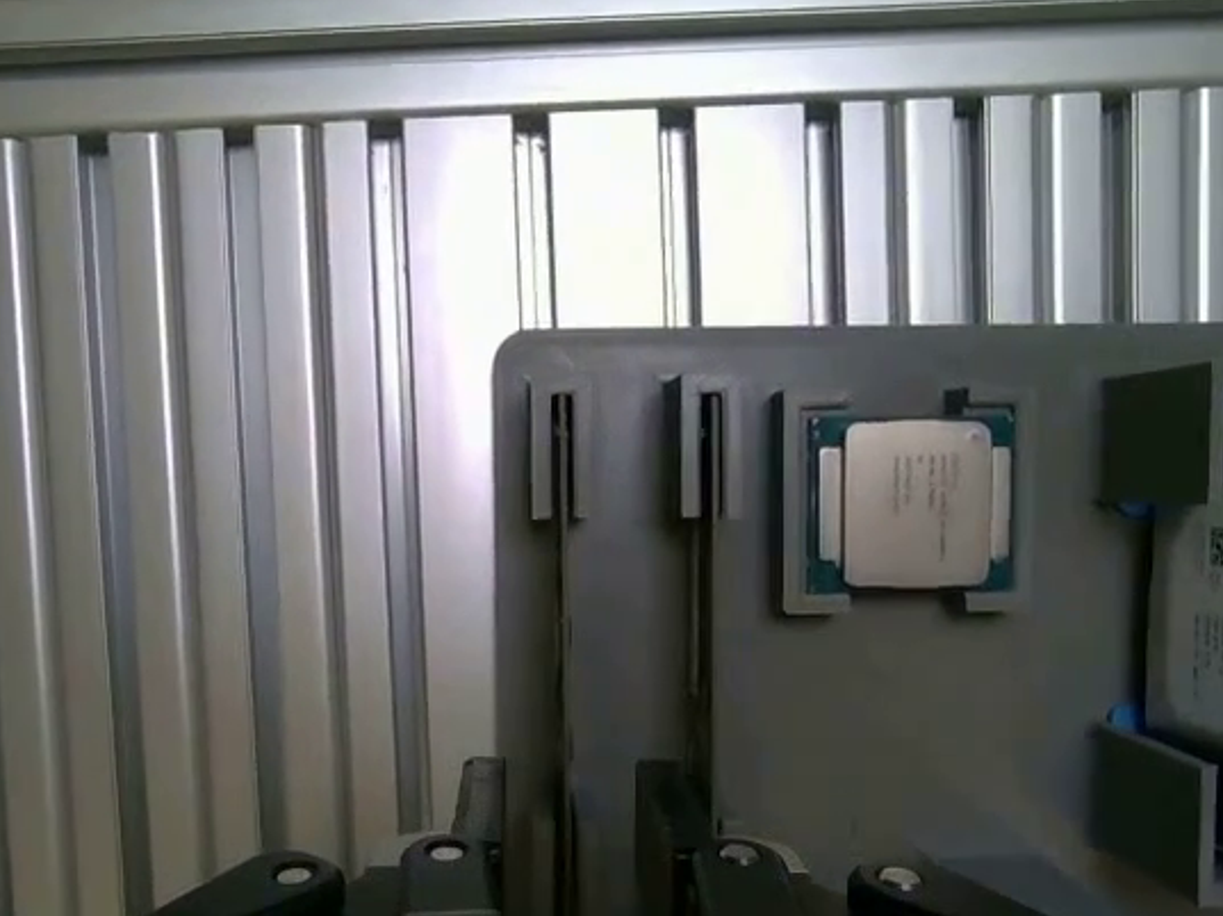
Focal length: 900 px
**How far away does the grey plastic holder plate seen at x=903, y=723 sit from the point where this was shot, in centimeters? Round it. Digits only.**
24

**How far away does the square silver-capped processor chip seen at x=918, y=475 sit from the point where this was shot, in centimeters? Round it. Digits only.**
22

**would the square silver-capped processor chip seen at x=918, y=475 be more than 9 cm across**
No

